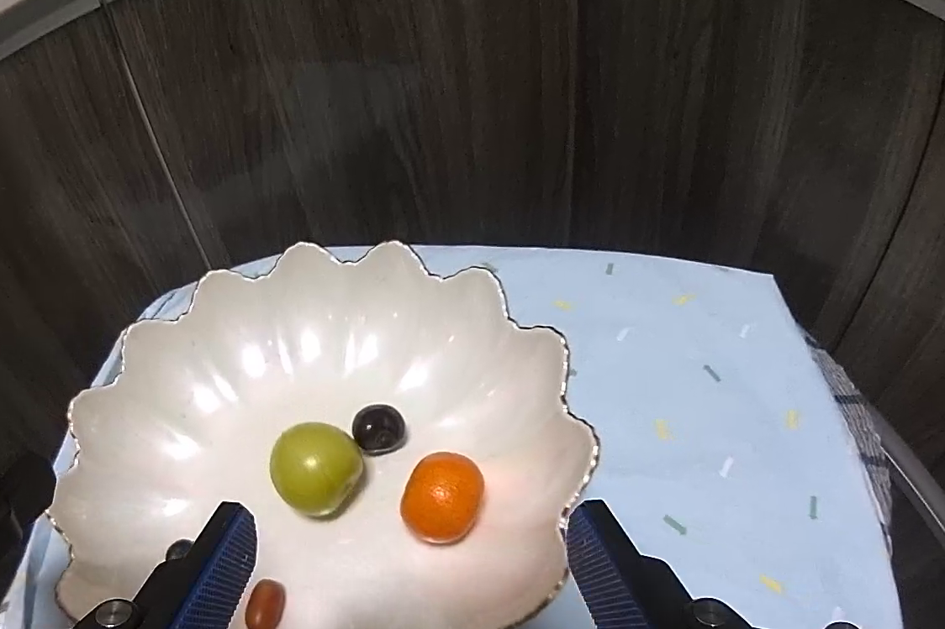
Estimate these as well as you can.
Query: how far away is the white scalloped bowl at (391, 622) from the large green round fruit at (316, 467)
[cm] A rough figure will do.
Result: 9 centimetres.
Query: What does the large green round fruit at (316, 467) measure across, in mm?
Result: 46 millimetres.
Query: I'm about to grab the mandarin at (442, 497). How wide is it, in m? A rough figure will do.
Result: 0.04 metres.
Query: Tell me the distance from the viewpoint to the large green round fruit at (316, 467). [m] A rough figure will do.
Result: 0.25 metres.
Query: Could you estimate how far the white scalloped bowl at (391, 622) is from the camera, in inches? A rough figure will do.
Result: 9 inches.
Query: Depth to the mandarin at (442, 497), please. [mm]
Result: 233 millimetres.
